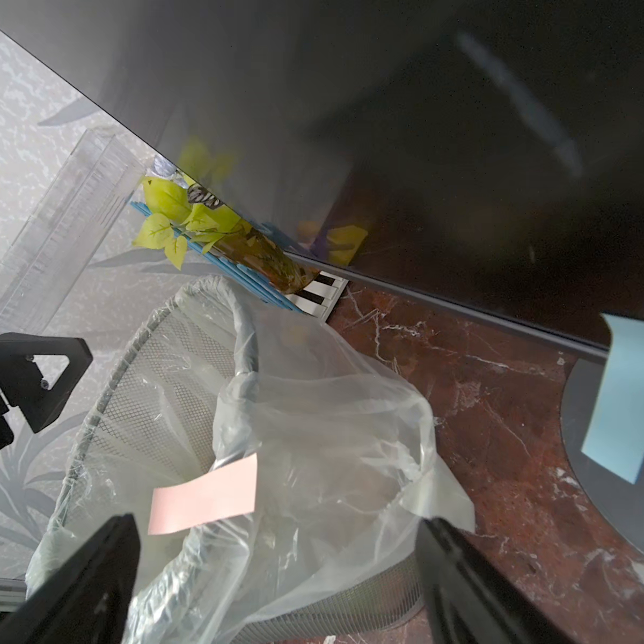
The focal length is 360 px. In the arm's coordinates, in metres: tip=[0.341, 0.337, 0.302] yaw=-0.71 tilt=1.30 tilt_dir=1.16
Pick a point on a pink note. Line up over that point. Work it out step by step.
Pink note: at (219, 495)
Where the gripper would land: (577, 613)
Error right in the image ~ -0.059 m
Error up in the image ~ 0.026 m
Image right, in the arm's axes = (cos(yaw), sin(yaw)) = (cos(-0.71), sin(-0.71)) = (0.758, -0.652)
Image up, in the arm's axes = (-sin(yaw), cos(yaw)) = (0.652, 0.758)
Move = error right * image right + error up * image up = -0.059 * (0.758, -0.652) + 0.026 * (0.652, 0.758) = (-0.028, 0.058) m
Target = tip + move = (0.341, 0.337) + (-0.028, 0.058) = (0.313, 0.395) m
Length of the move = sqrt((-0.028)**2 + 0.058**2) = 0.064 m
Lined up before the move (within 0.02 m)? 0.064 >= 0.02, so no
